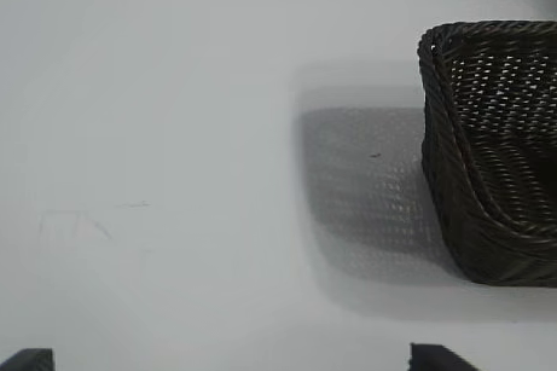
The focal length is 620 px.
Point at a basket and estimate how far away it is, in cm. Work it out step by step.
Position in the image: (517, 90)
Edge pixels: (517, 22), (517, 285)
Size in the image = 285 - 22 = 263 px
True size ~ 18.8 cm
Depth = focal length * true size / size in the image = 620 * 18.8 / 263 = 44.3 cm
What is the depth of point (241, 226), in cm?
45.0
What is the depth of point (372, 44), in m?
0.601
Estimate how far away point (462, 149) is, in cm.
37.8
